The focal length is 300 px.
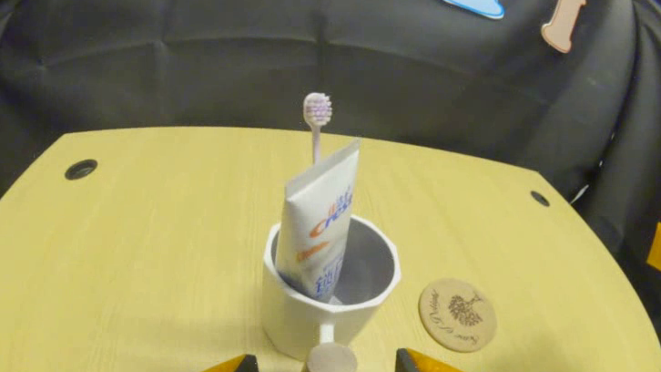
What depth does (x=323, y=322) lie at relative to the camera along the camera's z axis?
0.137 m

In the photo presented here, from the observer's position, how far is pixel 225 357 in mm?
168

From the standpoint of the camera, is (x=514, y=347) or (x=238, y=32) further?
(x=238, y=32)

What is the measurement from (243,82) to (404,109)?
1.149 feet

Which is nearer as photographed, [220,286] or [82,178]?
[220,286]

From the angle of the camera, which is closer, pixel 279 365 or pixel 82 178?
pixel 279 365

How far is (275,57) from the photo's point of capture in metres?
0.537

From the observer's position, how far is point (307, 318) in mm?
138

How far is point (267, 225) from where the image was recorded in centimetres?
31.2

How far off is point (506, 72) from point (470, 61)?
9.5 centimetres

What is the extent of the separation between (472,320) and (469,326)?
0.011 m

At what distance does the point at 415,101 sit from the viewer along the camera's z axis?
0.612 meters

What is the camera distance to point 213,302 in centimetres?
21.1

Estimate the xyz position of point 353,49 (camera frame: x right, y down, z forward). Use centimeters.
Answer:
(4.8, -32.2, 54.2)

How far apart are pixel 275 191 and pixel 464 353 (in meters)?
0.303

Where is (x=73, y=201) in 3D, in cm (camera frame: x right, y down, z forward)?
(-34.5, 0.4, 27.9)

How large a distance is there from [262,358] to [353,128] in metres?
0.553

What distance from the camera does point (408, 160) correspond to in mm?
538

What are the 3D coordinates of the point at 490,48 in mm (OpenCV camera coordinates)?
(364, -380, 533)

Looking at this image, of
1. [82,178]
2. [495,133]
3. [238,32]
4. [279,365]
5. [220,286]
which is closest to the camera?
[279,365]

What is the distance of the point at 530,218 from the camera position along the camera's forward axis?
45.0cm

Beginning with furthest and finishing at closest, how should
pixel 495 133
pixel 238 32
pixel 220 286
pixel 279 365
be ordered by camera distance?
pixel 495 133 > pixel 238 32 > pixel 220 286 > pixel 279 365

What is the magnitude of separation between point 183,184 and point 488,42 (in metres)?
0.696
